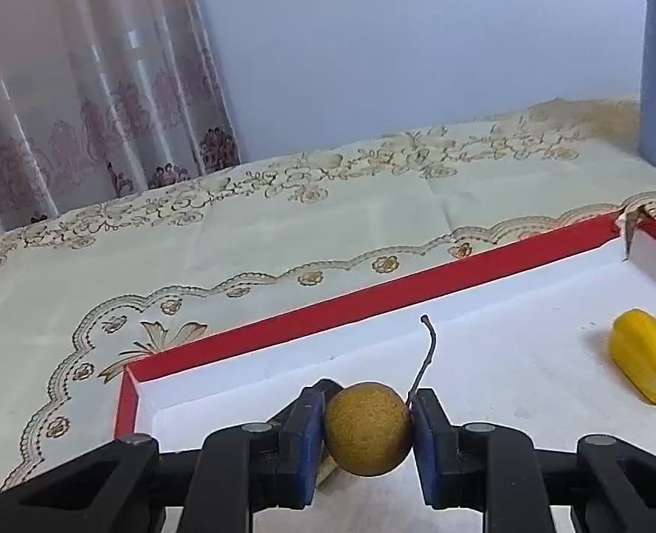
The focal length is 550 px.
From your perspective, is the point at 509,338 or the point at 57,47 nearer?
the point at 509,338

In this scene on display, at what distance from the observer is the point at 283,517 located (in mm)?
224

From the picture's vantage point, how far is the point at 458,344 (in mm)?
294

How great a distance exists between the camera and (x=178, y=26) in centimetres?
117.7

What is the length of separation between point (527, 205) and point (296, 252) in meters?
0.185

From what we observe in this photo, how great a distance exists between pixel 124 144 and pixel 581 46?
101.1 cm

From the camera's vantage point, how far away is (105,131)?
1070mm

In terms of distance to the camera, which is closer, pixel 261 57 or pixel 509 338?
pixel 509 338

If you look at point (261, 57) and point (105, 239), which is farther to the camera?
point (261, 57)

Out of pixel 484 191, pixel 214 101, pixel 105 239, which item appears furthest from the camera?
pixel 214 101

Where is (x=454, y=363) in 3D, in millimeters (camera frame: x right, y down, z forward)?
(66, 51, 283)

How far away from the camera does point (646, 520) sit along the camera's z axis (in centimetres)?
5.9

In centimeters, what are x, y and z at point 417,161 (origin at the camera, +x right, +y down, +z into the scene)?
(8.7, -10.4, 53.5)

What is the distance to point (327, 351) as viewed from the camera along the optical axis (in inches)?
12.00

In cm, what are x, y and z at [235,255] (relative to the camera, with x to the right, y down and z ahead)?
(-7.5, -0.9, 44.2)

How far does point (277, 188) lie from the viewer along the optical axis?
0.531 metres

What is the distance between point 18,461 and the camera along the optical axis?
11.22 inches

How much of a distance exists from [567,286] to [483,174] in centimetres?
19.1

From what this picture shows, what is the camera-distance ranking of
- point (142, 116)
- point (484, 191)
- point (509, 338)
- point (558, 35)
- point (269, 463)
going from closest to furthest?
point (269, 463)
point (509, 338)
point (484, 191)
point (558, 35)
point (142, 116)

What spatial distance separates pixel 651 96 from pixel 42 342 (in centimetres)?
55.4

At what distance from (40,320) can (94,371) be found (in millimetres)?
115

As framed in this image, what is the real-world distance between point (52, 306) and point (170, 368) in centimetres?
21.0

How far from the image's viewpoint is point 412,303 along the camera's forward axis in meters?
0.306
